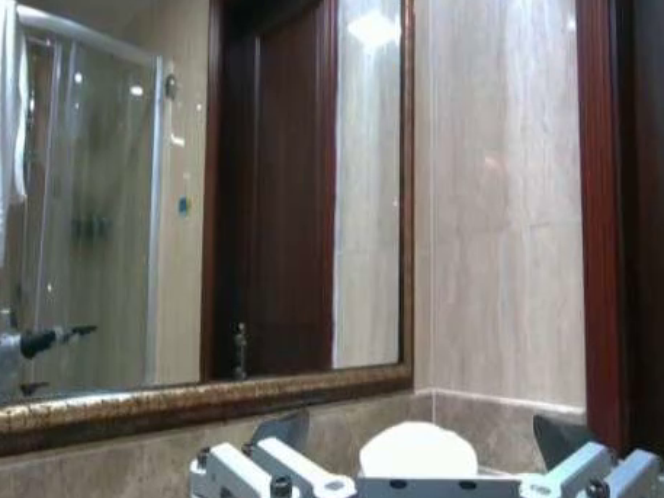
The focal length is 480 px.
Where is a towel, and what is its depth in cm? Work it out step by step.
Pixel: (417, 452)
Endpoints: (359, 450), (474, 450)
Size in pixels = 474 - 359 = 115 px
True size ≈ 21.4 cm
Depth = focal length * true size / size in pixels = 480 * 21.4 / 115 = 89.3 cm
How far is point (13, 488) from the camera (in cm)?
55.1
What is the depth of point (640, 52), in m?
0.977
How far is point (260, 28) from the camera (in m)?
1.836
